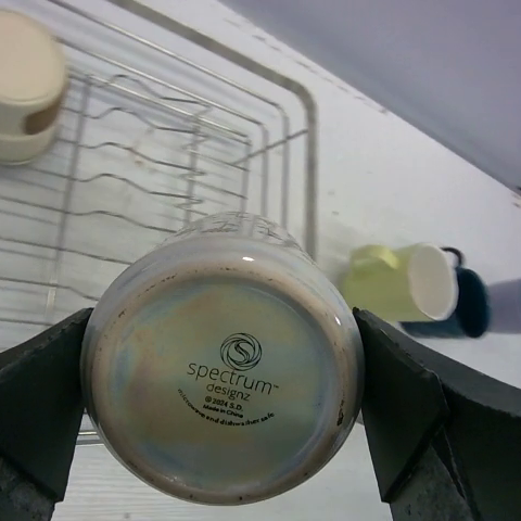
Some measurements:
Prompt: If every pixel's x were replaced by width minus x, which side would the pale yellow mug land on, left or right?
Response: Left.

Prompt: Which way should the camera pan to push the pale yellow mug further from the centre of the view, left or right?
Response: Left.

